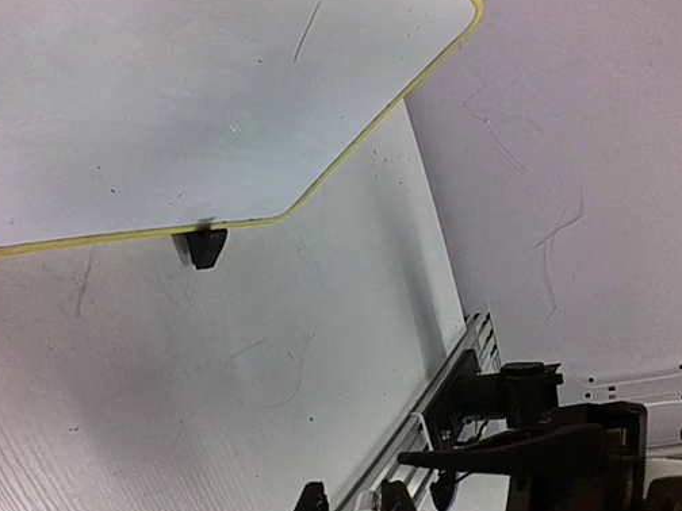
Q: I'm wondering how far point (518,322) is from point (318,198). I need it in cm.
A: Approx. 45.3 cm
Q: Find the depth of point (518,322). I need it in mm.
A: Approx. 719 mm
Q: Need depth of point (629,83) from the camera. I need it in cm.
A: Approx. 55.1 cm
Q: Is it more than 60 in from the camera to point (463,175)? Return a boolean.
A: False
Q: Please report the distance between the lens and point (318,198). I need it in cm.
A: Approx. 43.9 cm
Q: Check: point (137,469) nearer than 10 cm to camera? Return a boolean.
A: False
